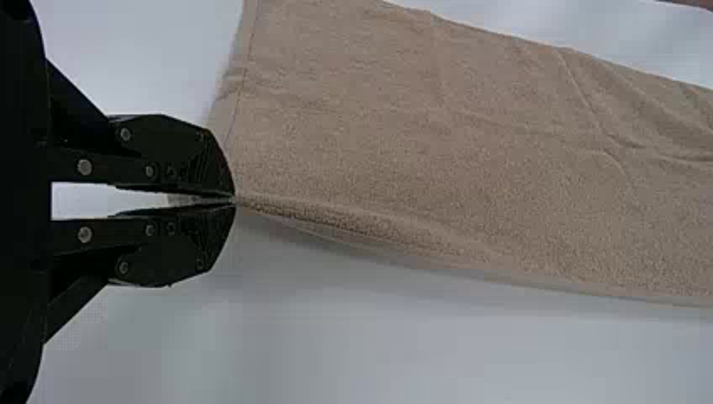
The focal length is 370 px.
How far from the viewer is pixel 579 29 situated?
1.865ft
